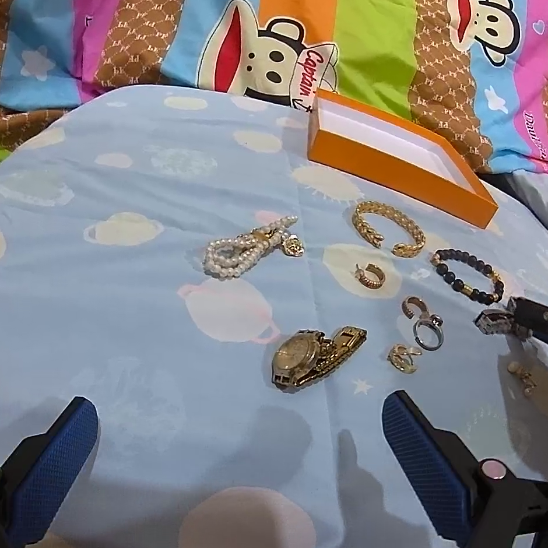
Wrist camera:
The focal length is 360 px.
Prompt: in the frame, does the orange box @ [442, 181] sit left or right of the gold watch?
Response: Right

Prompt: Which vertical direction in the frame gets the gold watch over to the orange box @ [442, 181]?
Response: Up

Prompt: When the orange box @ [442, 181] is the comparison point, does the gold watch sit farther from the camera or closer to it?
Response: Closer

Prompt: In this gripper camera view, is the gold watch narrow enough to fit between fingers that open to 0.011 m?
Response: No

